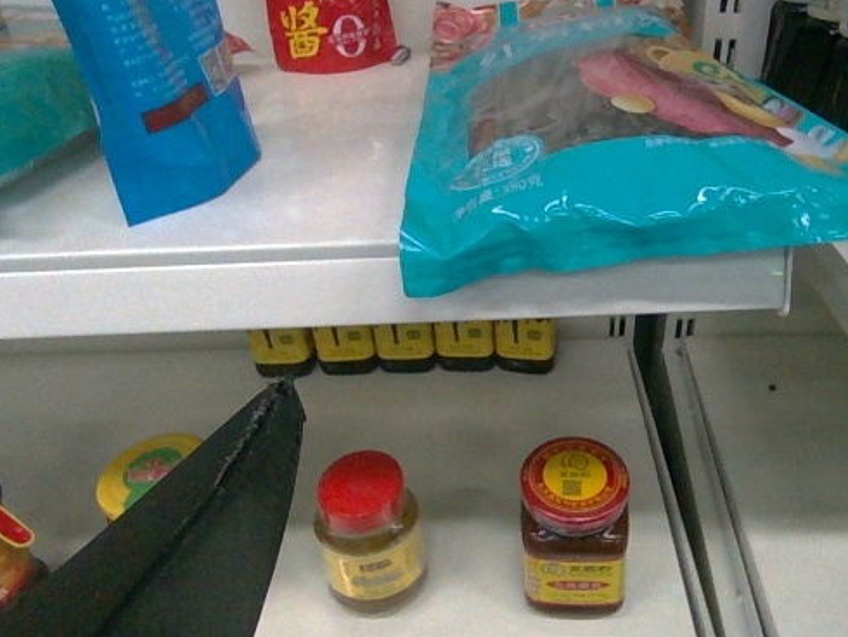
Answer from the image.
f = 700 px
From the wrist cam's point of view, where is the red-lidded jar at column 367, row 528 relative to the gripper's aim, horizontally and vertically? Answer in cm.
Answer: left 10.0 centimetres / down 29.5 centimetres
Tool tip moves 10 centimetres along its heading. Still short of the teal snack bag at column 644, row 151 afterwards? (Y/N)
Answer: Y
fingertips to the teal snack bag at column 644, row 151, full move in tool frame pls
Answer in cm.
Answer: right 4.4 centimetres / down 3.7 centimetres / forward 18.8 centimetres
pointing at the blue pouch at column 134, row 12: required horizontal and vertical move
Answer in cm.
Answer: left 16.6 centimetres / up 1.1 centimetres
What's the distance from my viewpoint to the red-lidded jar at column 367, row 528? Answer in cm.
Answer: approximately 42.9 centimetres
